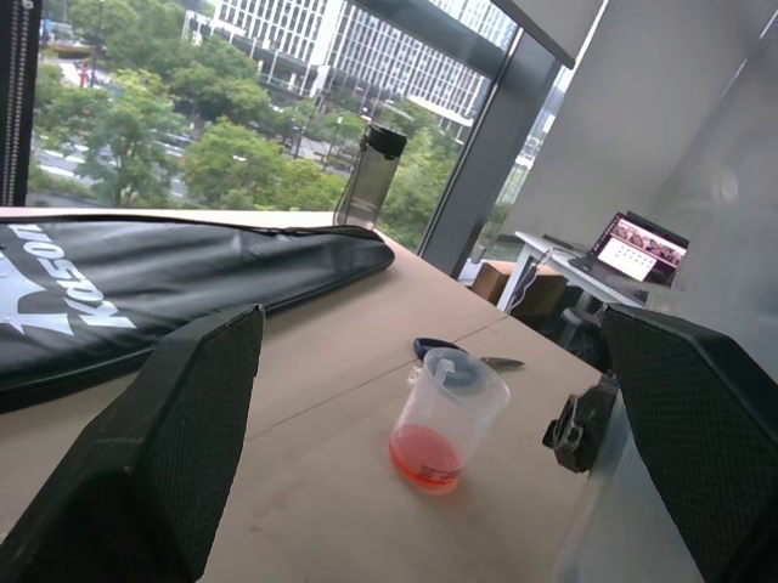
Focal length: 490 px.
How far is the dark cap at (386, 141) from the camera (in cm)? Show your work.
True size ≈ 6.1 cm
Opposite edges: (367, 134), (402, 148)
Size in pixels = √((402 − 367)² + (148 − 134)²) = 38 px
Depth = focal length × true size ÷ size in pixels = 490 × 6.1 ÷ 38 = 78.7 cm
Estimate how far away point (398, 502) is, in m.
0.350
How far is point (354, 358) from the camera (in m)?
0.490
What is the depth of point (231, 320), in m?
0.088
